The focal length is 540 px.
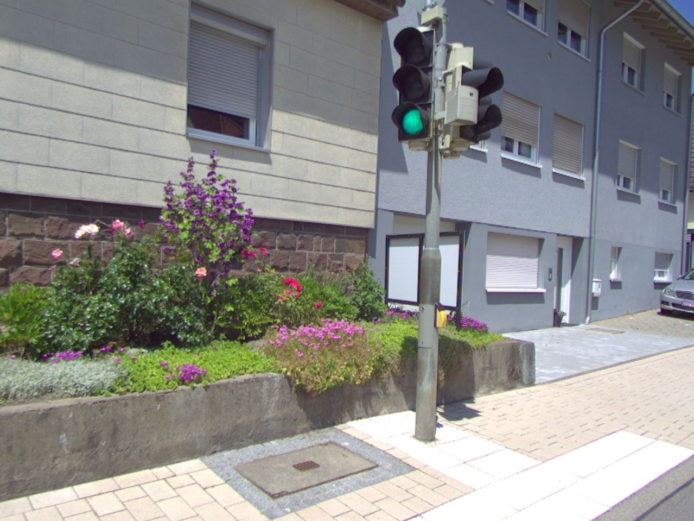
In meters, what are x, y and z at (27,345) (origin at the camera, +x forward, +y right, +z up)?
(3.92, -2.46, -0.63)

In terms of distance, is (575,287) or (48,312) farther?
(575,287)

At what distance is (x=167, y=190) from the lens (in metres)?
5.08

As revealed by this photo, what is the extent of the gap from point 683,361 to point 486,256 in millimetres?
3485

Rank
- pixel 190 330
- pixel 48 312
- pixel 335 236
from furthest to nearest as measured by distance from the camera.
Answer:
pixel 335 236 → pixel 190 330 → pixel 48 312

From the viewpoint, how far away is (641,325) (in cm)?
1362

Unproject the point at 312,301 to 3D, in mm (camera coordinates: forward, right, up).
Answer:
(5119, -342, -380)

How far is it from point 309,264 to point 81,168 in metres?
3.07

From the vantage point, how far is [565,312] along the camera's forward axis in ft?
42.0

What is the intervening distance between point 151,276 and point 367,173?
14.8ft

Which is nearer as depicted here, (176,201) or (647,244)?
(176,201)

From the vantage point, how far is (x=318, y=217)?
7664 millimetres

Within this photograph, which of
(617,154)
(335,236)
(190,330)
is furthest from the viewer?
(617,154)

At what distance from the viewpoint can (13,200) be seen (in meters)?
4.93

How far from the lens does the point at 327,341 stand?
4.80 meters

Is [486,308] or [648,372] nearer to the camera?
[648,372]

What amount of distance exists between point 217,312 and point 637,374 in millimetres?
5917

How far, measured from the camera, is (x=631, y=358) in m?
9.03

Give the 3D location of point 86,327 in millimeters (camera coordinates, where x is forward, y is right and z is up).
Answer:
(4025, -2042, -503)

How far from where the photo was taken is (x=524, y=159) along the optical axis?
11643 mm

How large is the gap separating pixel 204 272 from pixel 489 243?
7.32 meters

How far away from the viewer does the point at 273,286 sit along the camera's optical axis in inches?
226

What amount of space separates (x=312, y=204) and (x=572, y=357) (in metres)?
4.75
